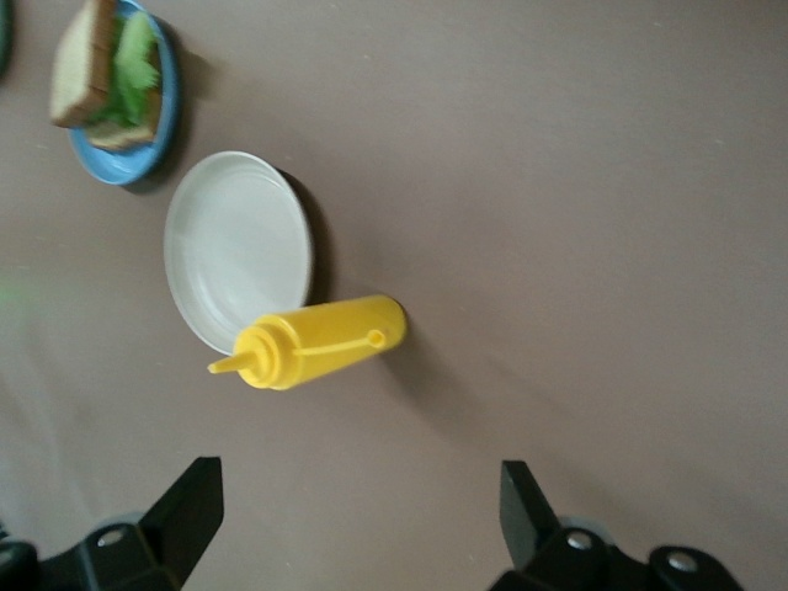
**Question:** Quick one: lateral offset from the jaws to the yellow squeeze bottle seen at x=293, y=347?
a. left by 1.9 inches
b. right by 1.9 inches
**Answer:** a. left by 1.9 inches

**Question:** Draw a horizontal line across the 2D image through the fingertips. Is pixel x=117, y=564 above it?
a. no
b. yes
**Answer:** a. no

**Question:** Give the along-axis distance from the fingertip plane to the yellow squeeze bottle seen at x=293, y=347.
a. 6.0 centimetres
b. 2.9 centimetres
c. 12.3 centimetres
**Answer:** c. 12.3 centimetres

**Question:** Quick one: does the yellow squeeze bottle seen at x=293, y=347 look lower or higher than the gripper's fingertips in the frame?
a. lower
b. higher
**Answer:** b. higher

